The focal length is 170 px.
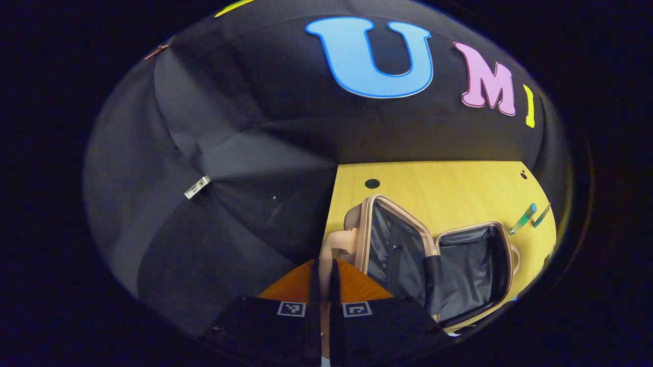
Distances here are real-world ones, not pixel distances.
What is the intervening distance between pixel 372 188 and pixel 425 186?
0.179 meters

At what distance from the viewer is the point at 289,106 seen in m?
0.435

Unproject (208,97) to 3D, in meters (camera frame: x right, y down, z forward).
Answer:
(-0.371, -0.311, 0.323)

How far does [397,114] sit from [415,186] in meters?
0.261

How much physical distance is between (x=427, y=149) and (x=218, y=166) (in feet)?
2.257

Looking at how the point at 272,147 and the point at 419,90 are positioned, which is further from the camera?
the point at 272,147

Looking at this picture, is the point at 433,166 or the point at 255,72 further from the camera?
the point at 433,166

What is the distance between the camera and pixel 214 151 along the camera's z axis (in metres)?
0.379

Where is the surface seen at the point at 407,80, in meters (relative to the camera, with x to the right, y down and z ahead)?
(0.208, -0.326, 0.317)

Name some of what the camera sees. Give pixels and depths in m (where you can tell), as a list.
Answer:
- wooden table [449,188]: 0.437 m
- suitcase [434,260]

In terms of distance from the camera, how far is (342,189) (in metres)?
0.526

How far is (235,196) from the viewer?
417 mm

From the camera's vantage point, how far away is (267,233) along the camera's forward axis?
495 mm

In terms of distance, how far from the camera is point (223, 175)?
15.43 inches

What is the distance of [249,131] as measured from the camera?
45.6cm

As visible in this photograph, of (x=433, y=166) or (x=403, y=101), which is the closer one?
(x=403, y=101)

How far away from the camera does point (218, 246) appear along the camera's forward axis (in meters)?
0.329

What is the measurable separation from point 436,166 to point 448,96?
1.021 feet
